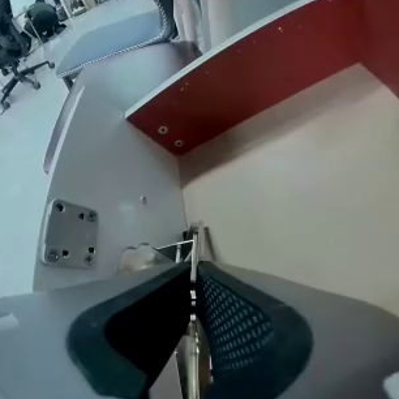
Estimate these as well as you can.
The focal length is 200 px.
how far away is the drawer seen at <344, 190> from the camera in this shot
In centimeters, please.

15.5 centimeters

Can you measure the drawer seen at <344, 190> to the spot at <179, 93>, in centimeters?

18.7 centimeters

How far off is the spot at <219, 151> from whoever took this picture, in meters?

0.234 meters

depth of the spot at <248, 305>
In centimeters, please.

7.2 centimeters

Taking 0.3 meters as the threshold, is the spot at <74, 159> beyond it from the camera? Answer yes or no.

no

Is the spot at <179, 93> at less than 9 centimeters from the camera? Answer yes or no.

no

